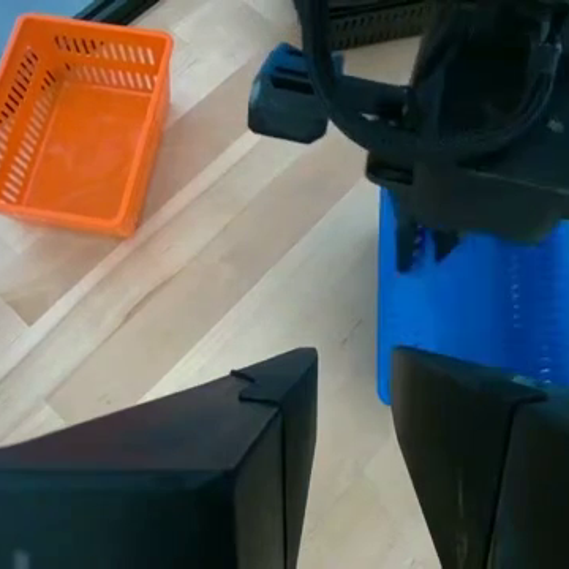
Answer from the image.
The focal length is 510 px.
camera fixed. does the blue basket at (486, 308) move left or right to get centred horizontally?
left

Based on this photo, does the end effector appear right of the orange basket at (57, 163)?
yes

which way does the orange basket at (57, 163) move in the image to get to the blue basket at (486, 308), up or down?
down

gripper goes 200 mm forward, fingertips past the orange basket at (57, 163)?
no

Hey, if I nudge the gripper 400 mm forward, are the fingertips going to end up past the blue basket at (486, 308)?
yes

